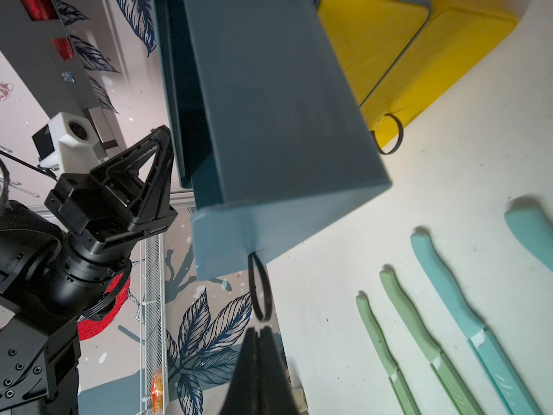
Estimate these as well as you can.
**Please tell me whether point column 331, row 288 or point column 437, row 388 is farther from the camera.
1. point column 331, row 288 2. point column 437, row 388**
1

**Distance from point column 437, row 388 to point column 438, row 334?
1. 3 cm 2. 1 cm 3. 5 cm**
3

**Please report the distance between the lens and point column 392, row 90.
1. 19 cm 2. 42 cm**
1

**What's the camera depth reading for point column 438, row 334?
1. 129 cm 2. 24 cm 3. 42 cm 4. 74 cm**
2

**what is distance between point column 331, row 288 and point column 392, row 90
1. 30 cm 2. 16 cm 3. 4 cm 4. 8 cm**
1

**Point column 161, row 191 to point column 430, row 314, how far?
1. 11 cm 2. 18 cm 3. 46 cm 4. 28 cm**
4

